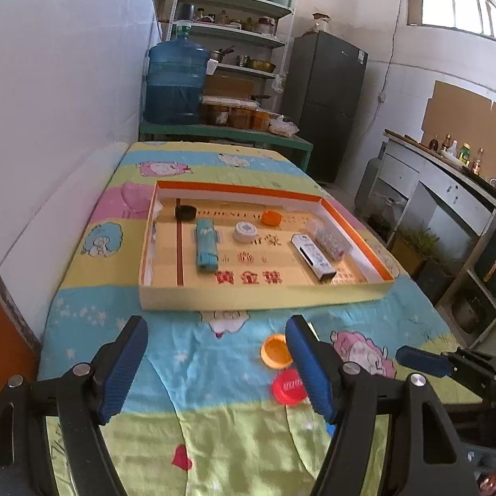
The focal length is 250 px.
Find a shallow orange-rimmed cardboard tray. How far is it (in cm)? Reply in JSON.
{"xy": [261, 293], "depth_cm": 21.9}
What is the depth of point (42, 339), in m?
0.174
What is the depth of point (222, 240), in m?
0.313
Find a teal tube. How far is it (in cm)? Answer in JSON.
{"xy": [206, 244], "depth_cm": 28.1}
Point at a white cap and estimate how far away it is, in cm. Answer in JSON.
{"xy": [244, 230], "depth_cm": 31.3}
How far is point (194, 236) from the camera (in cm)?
30.9
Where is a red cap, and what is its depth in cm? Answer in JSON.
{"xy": [289, 387], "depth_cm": 16.4}
